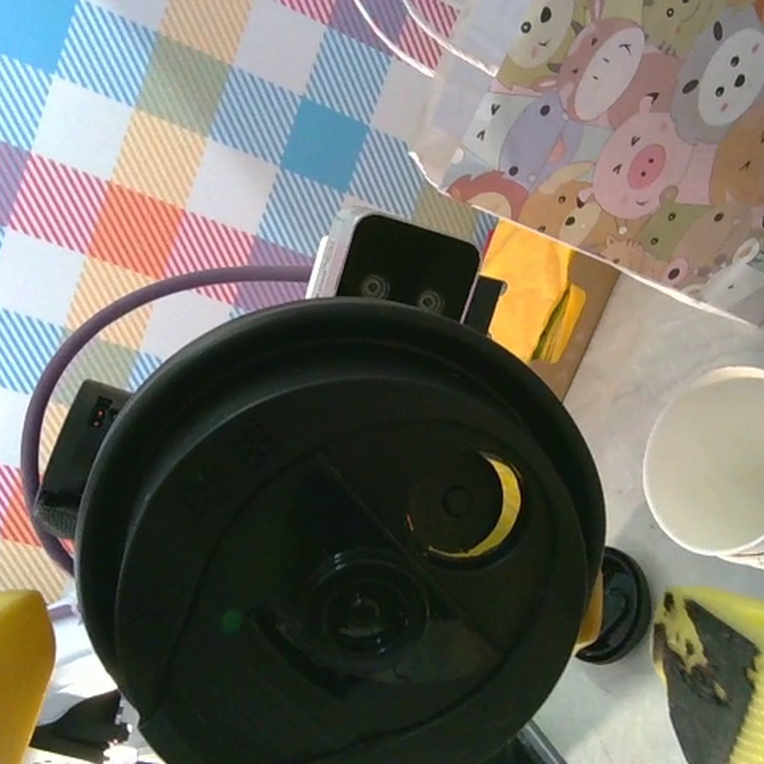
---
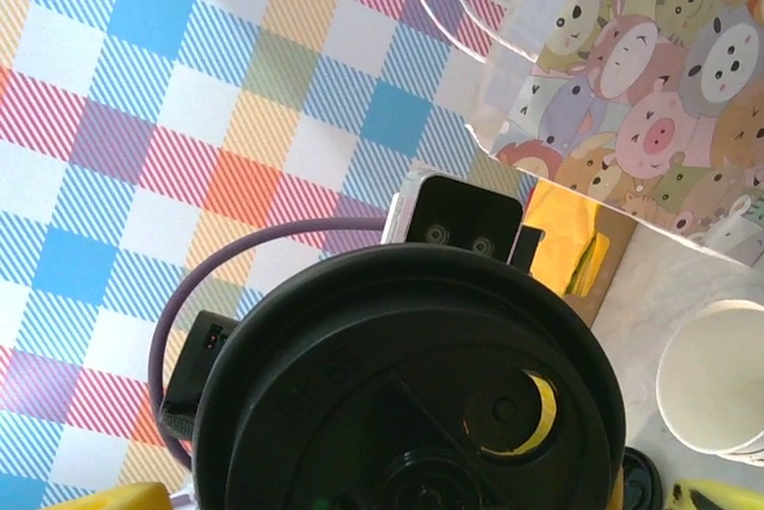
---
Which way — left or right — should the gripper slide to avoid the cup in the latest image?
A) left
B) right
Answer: A)
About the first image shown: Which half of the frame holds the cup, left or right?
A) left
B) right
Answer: B)
